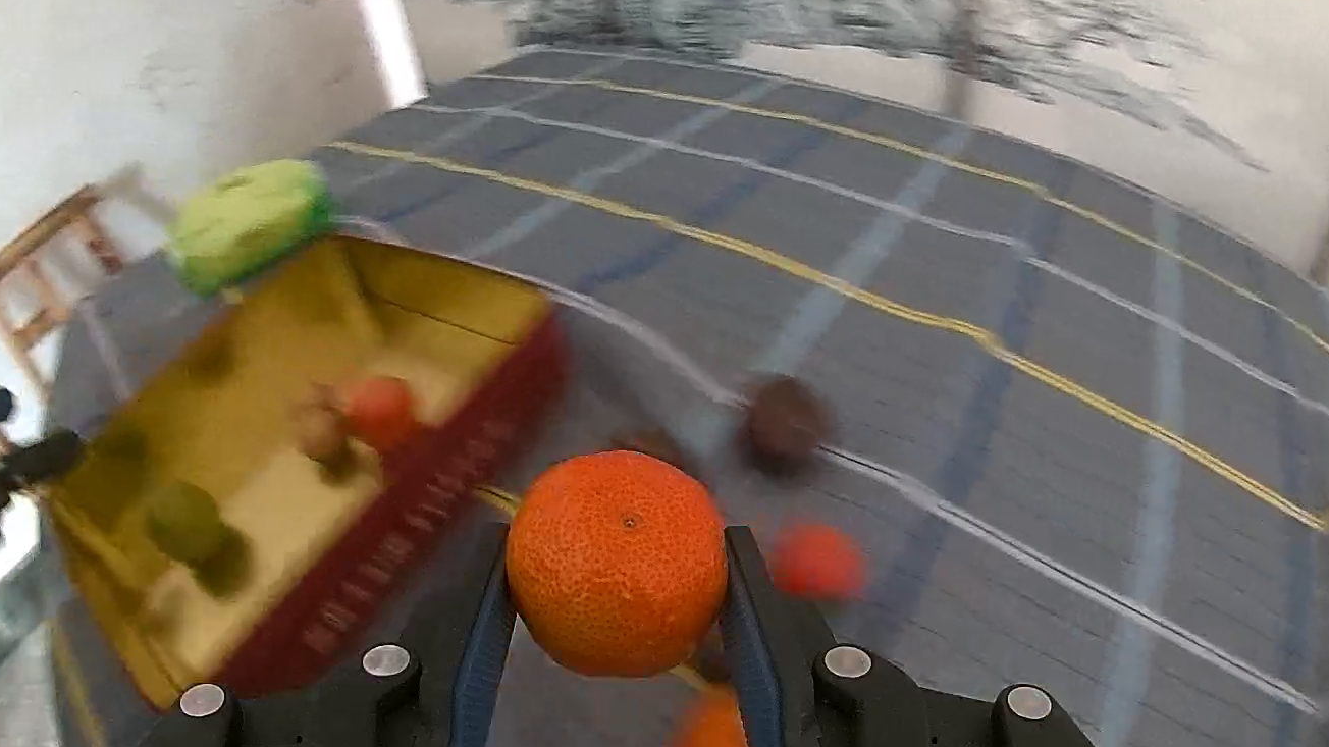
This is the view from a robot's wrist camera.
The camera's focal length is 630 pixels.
Pretend the robot grabs the red fruit at (x=381, y=412) and brings it to the orange at (x=619, y=578). Does the gripper carry it left or right in the frame?
Answer: right
On screen, must the orange at (x=619, y=578) move down or up to reach the red fruit at (x=381, y=412)?
Answer: up
From the camera's point of view, does the orange at (x=619, y=578) need to move closer or farther to get to the red fruit at (x=381, y=412)?
Answer: farther
Is the orange at (x=619, y=578) thinner than 8.1 cm across? Return a boolean.
Answer: true
